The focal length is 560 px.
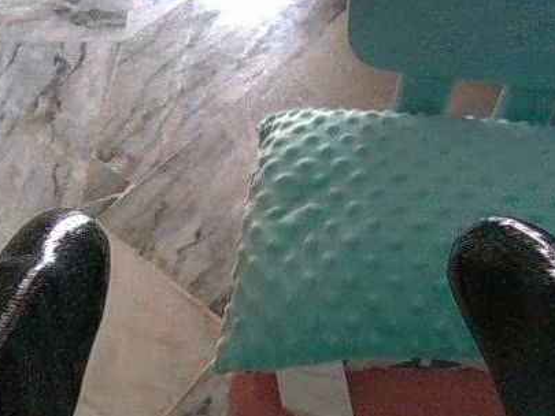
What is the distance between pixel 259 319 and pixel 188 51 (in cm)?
94.8

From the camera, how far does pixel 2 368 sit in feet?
0.200

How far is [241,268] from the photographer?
416mm

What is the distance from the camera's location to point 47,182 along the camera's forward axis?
994 mm

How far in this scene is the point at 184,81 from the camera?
1167 mm

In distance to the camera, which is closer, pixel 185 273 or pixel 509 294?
pixel 509 294

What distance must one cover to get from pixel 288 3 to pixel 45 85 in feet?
1.968

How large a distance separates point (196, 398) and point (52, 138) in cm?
58.3

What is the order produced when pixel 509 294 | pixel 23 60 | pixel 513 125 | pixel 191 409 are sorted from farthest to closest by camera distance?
pixel 23 60
pixel 191 409
pixel 513 125
pixel 509 294

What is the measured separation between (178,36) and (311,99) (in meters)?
0.353

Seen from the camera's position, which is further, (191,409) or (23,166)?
(23,166)

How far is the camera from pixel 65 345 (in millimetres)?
80

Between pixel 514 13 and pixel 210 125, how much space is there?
2.367 ft

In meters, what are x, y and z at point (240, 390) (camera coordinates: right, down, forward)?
(-0.031, 0.149, 0.453)

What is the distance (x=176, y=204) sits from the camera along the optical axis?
98.1cm

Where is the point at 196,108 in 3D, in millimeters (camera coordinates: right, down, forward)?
(-166, -202, 1122)

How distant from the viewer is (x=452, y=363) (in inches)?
15.82

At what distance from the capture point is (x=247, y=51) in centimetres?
123.2

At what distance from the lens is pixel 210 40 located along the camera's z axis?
1.249 meters

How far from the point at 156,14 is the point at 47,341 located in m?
1.337

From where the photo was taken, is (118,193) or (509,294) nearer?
(509,294)

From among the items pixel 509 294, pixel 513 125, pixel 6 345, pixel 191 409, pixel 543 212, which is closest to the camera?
pixel 6 345

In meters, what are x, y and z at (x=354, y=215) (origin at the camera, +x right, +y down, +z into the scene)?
(0.055, 0.005, 0.409)
